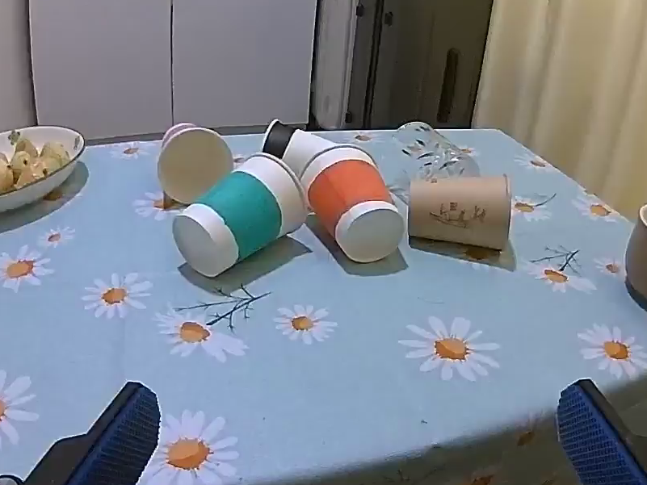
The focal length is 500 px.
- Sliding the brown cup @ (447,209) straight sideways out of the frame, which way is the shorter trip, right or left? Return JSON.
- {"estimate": "right"}
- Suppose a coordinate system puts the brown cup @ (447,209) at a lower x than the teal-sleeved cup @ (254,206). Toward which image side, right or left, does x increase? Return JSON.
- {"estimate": "left"}
